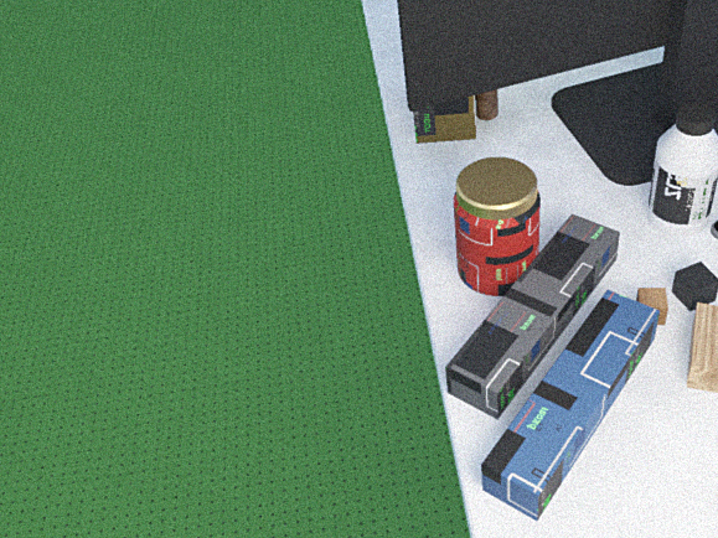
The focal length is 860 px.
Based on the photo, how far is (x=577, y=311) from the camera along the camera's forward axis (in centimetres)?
71.3

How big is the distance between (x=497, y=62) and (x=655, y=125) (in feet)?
0.655

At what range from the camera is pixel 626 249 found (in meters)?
0.759

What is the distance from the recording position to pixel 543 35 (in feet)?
2.515

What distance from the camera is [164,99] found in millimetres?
2380

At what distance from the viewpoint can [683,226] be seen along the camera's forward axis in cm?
75.2

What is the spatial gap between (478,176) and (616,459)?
243mm

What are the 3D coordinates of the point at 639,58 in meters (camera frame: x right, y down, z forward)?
(0.320, -0.240, 0.963)

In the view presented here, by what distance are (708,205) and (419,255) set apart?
0.259m

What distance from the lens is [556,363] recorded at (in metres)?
0.637

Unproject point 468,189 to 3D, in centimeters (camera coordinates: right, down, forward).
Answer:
(8.8, -6.4, 68.2)

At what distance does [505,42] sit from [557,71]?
6.9cm

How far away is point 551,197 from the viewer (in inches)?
32.23

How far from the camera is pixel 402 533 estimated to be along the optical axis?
1.393m

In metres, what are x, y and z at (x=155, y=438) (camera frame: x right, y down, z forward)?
(-0.372, 0.310, 1.587)

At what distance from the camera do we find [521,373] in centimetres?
65.5
